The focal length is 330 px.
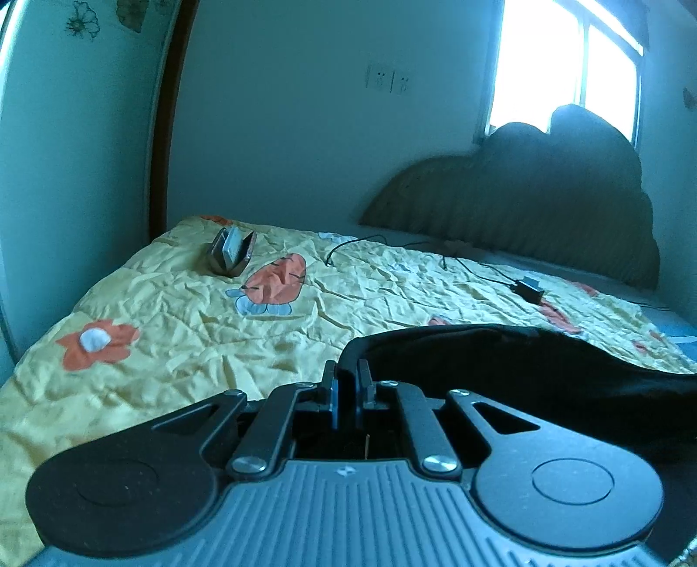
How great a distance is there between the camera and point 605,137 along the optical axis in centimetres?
106.8

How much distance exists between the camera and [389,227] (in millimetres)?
1162

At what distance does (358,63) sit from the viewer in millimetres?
938

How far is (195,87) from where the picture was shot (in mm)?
900

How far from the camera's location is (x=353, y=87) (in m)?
0.976

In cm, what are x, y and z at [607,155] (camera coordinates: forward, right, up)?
(110.5, 129.3, 66.2)

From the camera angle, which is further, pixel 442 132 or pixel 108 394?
pixel 442 132

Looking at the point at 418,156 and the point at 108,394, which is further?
the point at 418,156

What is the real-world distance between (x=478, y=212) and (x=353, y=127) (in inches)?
22.61

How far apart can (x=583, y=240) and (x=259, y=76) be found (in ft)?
5.188

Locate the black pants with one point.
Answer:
[522, 362]

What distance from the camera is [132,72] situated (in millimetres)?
639

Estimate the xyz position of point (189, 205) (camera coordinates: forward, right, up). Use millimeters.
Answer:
(1076, -571, 311)

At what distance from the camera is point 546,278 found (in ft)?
2.847

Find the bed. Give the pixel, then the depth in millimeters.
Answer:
(174, 314), 357 millimeters

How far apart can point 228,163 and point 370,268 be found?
0.724 m

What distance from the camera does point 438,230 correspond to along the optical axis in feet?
3.886

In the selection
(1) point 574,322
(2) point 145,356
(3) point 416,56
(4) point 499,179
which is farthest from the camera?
(4) point 499,179

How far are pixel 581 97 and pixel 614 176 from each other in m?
0.437
